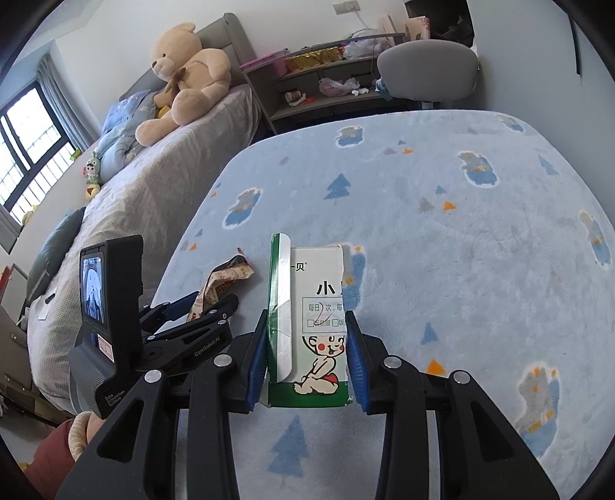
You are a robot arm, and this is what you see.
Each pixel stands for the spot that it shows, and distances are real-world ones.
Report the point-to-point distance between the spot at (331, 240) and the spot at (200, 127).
99.2 cm
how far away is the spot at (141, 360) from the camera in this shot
11.3 cm
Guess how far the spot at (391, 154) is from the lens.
31.2 cm
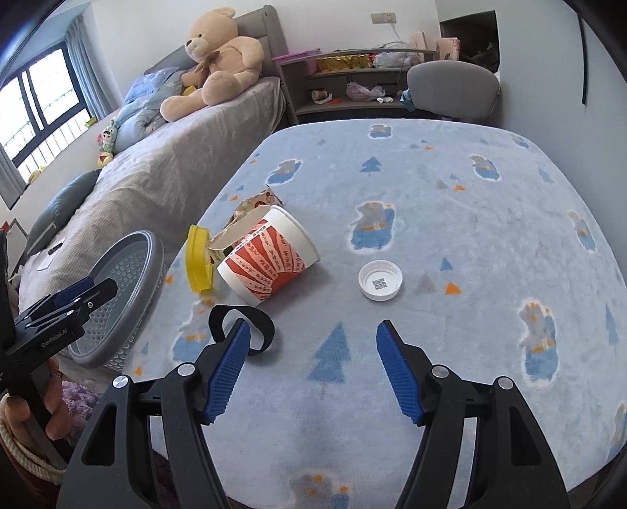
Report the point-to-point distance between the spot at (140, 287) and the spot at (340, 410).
27.3 cm
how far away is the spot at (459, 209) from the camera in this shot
25.9 cm
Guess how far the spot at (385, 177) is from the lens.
32.8 cm
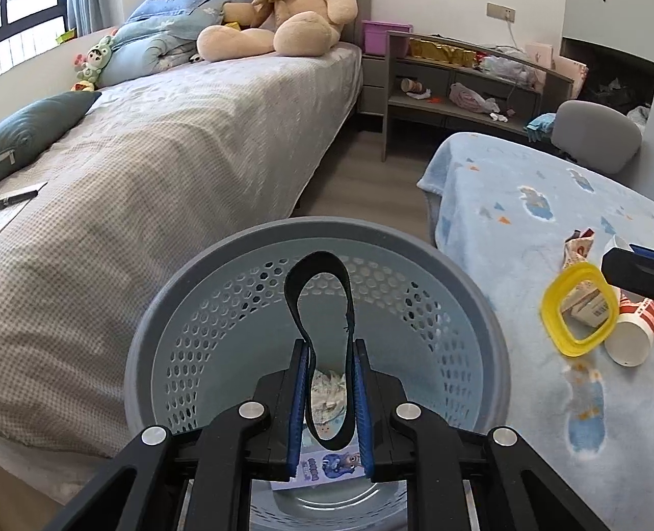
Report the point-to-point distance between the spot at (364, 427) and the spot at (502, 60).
177.2 cm
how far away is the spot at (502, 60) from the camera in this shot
115.5 cm
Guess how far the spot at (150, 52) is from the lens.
102.2 cm
